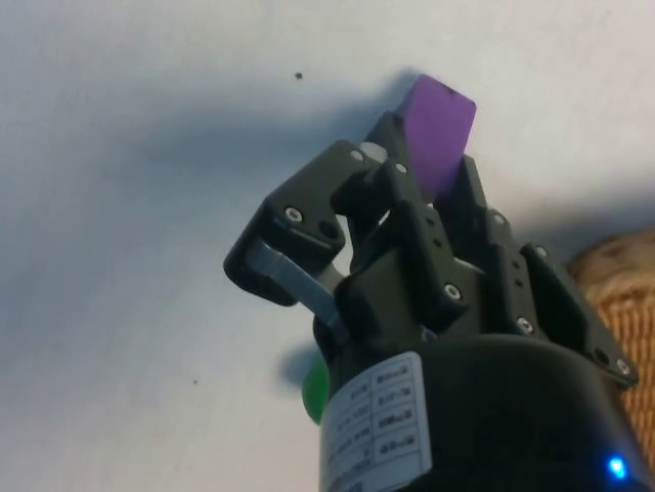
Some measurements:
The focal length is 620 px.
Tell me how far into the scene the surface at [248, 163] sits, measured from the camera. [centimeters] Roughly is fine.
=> 26cm.
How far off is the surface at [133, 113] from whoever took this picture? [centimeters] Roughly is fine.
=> 24cm.
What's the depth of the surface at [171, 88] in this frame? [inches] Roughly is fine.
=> 9in.
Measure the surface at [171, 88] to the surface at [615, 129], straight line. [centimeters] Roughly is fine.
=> 19cm.
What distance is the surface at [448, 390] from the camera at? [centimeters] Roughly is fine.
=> 11cm.
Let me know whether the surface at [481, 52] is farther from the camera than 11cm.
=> Yes.
